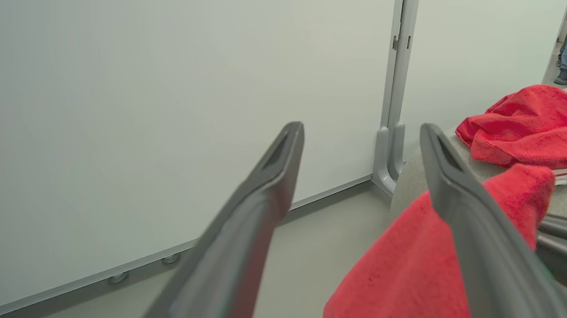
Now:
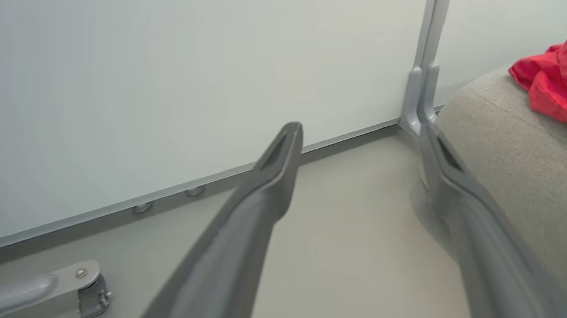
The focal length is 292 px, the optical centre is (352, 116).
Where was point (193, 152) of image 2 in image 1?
[172, 219]
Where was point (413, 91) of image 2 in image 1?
[382, 148]
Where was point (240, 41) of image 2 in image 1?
[219, 116]
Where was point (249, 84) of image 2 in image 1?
[227, 152]
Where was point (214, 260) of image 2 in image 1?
on the gripper
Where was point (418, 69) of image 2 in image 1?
[385, 129]
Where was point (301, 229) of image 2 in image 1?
[277, 291]
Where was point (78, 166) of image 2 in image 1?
[61, 238]
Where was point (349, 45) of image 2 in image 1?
[319, 112]
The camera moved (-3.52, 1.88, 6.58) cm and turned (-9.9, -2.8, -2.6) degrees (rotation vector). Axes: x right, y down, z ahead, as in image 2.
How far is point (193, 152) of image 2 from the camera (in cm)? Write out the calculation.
In image 1: (172, 219)
Lens distortion: small
Corrected for the turn = (172, 219) rotated by (9.9, 2.8, 2.6) degrees = (195, 156)
Shift in y = 156 - 152 = 4 px, too small to triangulate
Depth ~ 54.5 cm
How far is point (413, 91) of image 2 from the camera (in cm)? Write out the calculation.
In image 1: (382, 148)
Lens distortion: small
Corrected for the turn = (382, 148) rotated by (9.9, 2.8, 2.6) degrees = (396, 99)
Shift in x = 396 - 413 = -17 px
Pixels from centre = 396 - 352 = 44 px
Depth = (focal length * move right - pixels from centre * move ahead) / shift = (292 * (-3.52) - 44 * 6.58) / (-17) = (-1027.84 - 289.52) / (-17) = -1317.36 / (-17) = 77.5 cm
